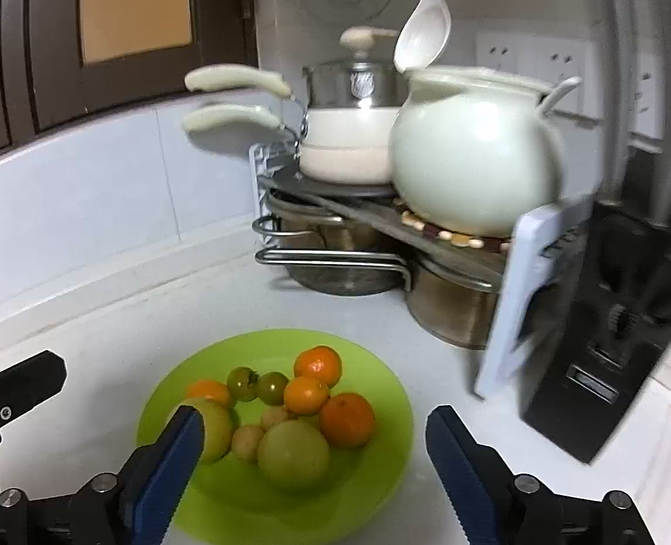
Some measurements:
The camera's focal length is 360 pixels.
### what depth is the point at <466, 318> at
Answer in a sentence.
The range from the camera to the point at <466, 318> is 33.3 cm.

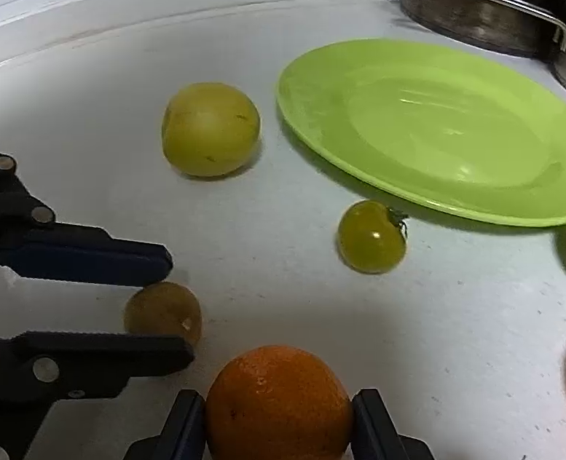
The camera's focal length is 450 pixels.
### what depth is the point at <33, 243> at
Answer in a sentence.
The range from the camera to the point at <33, 243> is 12.2 cm.

